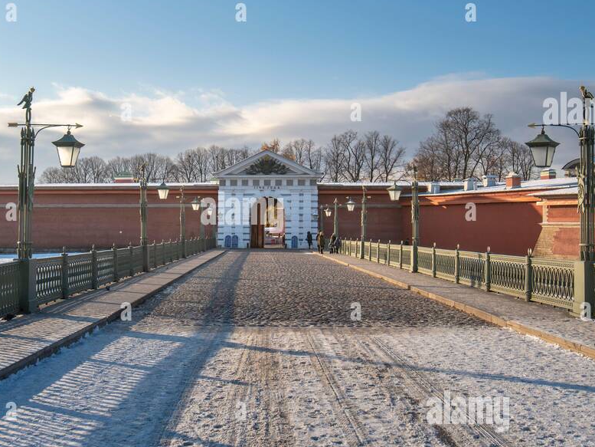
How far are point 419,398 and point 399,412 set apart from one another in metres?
0.56

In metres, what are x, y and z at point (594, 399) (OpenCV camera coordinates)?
(2.73, 1.63, 5.84)

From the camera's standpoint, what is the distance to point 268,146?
54.2m

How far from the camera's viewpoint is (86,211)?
151ft

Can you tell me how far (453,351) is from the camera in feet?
27.0

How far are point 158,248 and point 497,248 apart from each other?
2242 centimetres

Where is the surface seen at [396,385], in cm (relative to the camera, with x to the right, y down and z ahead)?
(99, 163, 621)

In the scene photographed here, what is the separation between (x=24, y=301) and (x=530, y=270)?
1054cm

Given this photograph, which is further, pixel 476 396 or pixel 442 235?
pixel 442 235

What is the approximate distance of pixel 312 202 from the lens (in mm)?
52703

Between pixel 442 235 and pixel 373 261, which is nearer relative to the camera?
pixel 373 261

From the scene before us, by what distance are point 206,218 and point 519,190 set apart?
81.3ft

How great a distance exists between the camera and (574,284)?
11844 millimetres

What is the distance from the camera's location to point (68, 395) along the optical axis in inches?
217

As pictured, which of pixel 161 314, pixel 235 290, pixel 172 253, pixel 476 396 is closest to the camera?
pixel 476 396

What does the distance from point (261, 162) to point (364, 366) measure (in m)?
46.1

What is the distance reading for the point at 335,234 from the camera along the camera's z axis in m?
42.9

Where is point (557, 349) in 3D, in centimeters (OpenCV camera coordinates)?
(350, 171, 855)

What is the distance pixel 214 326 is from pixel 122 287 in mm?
6368

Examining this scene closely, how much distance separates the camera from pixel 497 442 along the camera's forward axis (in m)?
4.46

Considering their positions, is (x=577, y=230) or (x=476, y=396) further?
(x=577, y=230)

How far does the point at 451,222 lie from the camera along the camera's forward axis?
43219 millimetres

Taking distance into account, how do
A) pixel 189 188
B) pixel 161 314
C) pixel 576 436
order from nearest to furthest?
pixel 576 436 < pixel 161 314 < pixel 189 188
